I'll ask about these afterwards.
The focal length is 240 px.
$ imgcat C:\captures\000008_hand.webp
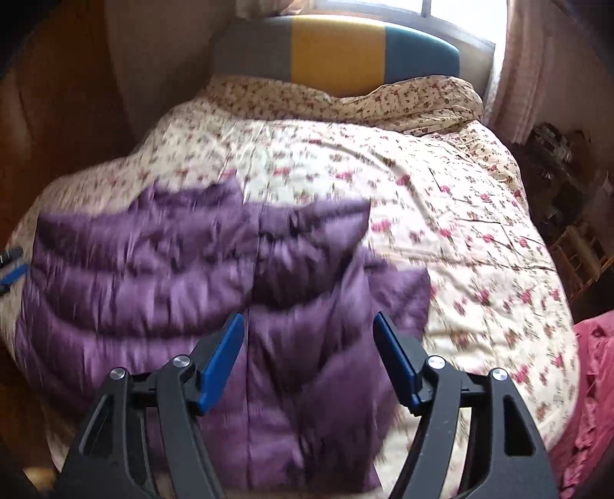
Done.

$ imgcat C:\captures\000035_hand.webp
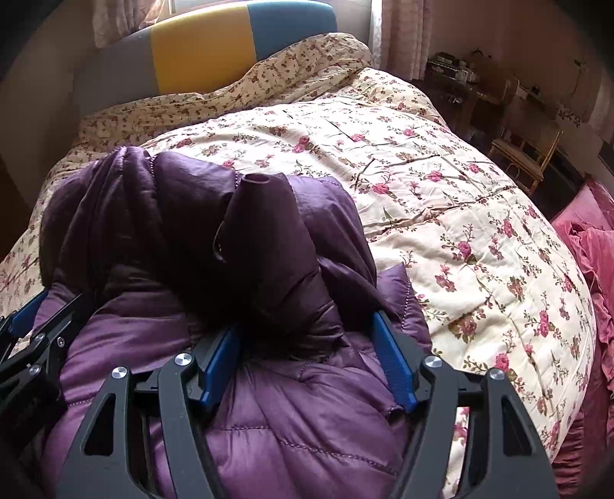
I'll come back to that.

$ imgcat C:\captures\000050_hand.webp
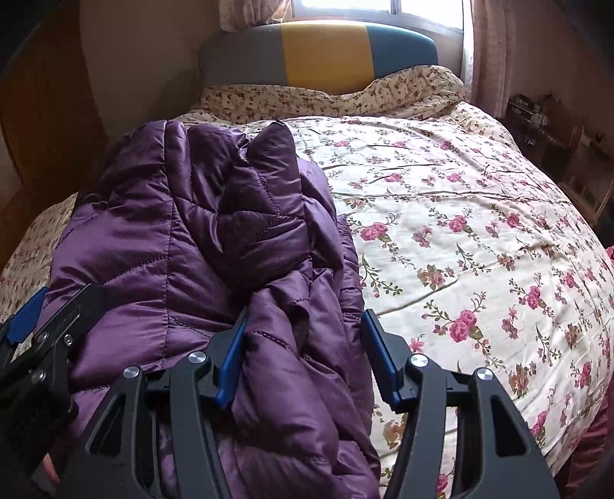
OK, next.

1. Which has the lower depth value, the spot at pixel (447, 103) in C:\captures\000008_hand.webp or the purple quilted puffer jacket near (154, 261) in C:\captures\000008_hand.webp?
purple quilted puffer jacket near (154, 261) in C:\captures\000008_hand.webp
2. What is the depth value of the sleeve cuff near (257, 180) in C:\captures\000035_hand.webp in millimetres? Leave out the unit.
85
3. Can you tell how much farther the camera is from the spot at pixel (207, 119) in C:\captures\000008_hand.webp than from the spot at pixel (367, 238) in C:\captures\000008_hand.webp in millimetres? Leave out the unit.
390
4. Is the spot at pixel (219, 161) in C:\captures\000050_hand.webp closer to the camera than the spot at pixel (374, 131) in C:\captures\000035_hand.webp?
yes
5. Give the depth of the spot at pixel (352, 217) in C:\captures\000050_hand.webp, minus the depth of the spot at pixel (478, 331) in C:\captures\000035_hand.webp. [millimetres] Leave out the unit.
92
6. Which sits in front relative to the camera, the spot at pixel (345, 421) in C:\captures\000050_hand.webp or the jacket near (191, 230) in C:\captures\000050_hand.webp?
spot at pixel (345, 421) in C:\captures\000050_hand.webp
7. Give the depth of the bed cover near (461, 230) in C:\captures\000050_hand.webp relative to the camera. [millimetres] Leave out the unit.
213
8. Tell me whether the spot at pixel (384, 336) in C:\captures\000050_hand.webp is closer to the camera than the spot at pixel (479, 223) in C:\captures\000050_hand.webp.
yes
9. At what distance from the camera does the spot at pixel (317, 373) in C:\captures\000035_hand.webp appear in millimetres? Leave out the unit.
94
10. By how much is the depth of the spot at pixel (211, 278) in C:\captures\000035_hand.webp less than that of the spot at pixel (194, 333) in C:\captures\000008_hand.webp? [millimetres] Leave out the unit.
48
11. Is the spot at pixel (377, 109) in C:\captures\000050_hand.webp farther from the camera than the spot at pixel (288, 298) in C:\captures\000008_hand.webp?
yes
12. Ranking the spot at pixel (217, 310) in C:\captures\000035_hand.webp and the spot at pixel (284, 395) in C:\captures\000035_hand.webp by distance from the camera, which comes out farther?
spot at pixel (217, 310) in C:\captures\000035_hand.webp
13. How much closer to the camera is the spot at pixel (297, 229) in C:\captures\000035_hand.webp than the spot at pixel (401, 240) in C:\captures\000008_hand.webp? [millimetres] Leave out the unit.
191
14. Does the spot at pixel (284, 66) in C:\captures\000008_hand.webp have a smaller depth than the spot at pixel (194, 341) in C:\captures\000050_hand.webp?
no
